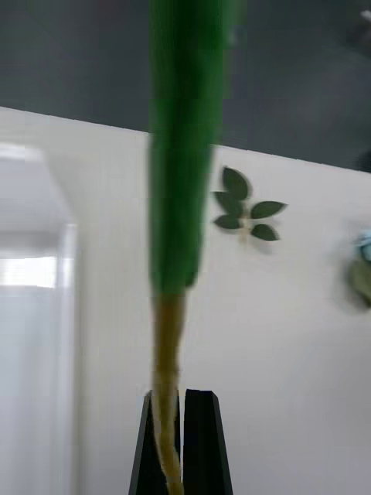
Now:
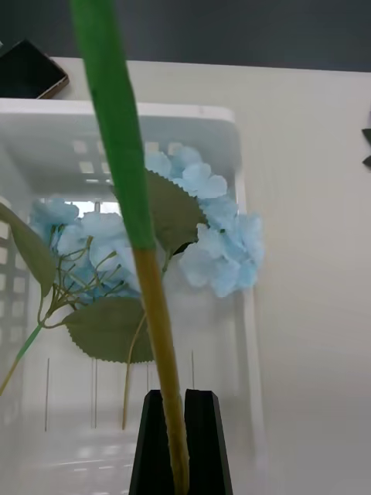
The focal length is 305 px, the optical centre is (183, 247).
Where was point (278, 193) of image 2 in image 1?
[125, 249]
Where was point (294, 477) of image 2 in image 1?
out of view
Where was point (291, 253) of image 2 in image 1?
[136, 314]
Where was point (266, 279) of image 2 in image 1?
[103, 346]
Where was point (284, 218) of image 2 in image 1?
[129, 275]
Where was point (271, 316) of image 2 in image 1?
[107, 392]
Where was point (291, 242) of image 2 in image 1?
[135, 302]
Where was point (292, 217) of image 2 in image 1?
[139, 275]
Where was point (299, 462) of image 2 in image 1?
out of view
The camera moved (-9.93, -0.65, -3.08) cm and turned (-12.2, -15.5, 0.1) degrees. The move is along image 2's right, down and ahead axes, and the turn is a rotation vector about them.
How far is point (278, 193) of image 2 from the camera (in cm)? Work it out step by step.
Match in image 1: (125, 249)
Lens distortion: small
Without the rotation = (125, 249) rotated by (12.2, 15.5, -0.1) degrees = (208, 183)
Parallax in x = 208 − 278 = -70 px
Pixels from centre = 208 − 183 = 25 px
Depth = (focal length × move right − pixels from centre × move ahead) / parallax = (305 × (-9.93) − 25 × (-3.08)) / (-70) = (-3028.65 − (-77)) / (-70) = -2951.65 / (-70) = 42.2 cm
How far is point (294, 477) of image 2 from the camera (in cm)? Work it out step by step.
Match in image 1: out of view, so can't triangulate
Estimated depth ≈ 34.4 cm
